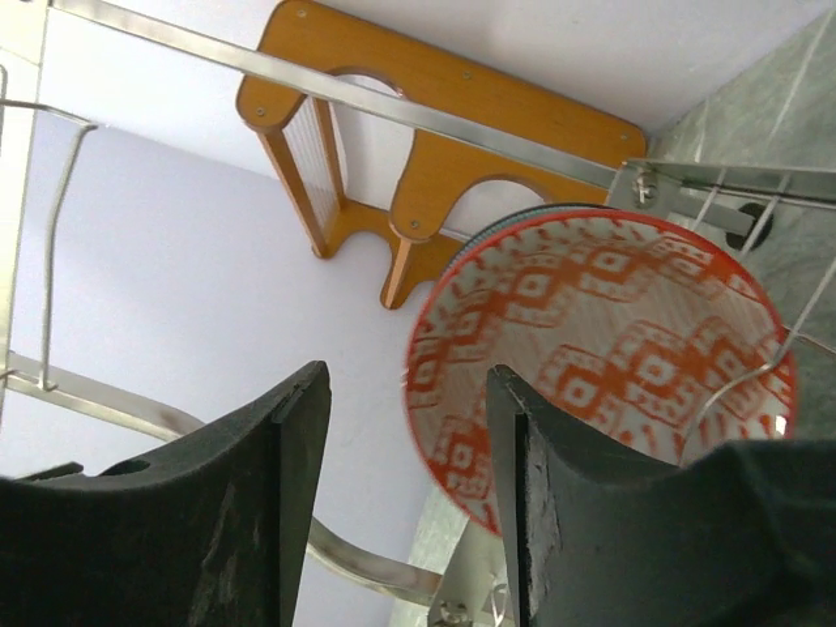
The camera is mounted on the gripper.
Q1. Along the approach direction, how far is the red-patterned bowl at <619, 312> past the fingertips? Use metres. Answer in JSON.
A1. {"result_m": 0.029}

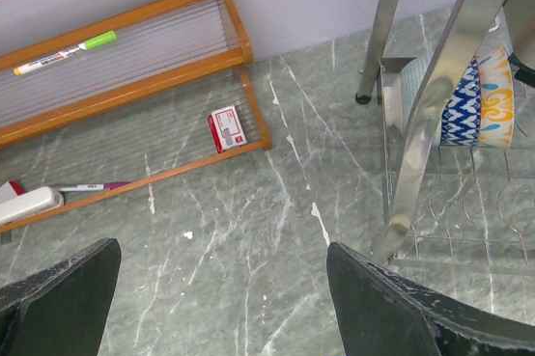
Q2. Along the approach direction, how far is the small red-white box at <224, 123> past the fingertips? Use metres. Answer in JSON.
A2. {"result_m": 0.371}

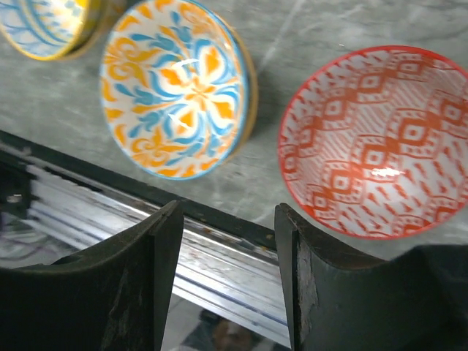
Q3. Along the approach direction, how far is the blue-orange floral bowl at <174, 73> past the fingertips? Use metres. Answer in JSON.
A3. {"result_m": 0.134}

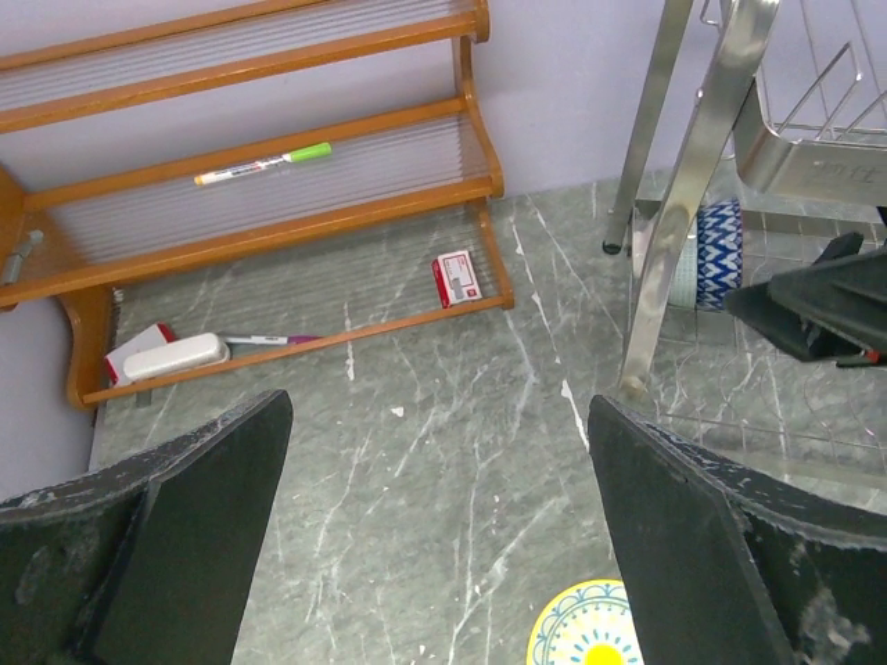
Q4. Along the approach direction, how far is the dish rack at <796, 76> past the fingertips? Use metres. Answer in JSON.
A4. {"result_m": 0.171}

